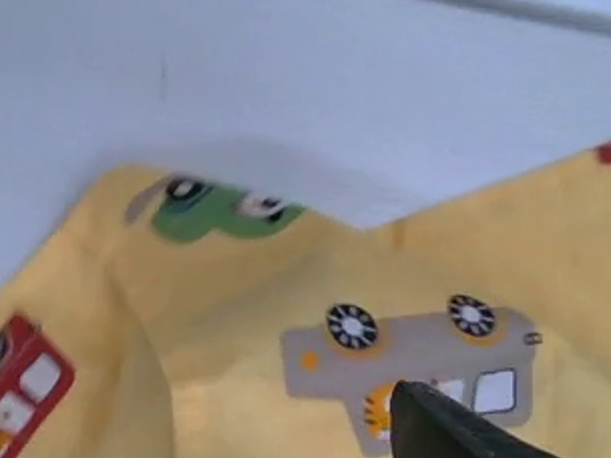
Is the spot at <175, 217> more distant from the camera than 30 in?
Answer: No
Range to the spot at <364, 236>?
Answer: 15.2 in
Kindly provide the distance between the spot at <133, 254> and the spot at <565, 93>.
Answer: 8.8 in
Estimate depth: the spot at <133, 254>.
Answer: 14.6 in
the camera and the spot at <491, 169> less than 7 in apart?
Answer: No
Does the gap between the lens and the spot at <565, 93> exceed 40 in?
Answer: No
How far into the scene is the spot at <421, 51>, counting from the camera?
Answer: 15.8 in
